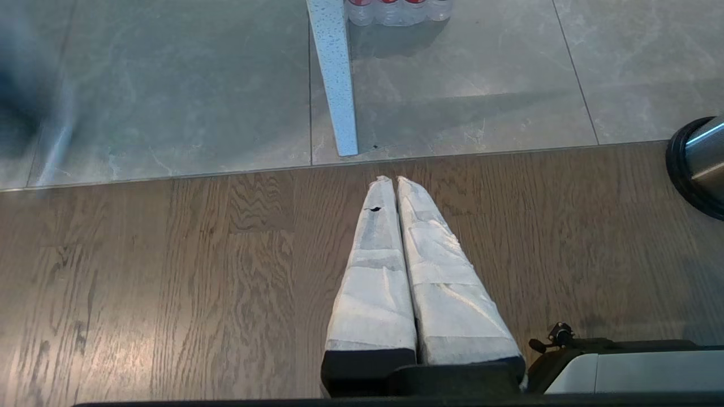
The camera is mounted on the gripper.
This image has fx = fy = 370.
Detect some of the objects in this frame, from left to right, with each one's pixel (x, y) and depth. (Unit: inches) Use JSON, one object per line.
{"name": "light blue furniture leg", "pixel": [327, 17], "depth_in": 17.3}
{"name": "stainless steel trash can", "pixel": [694, 155], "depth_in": 28.2}

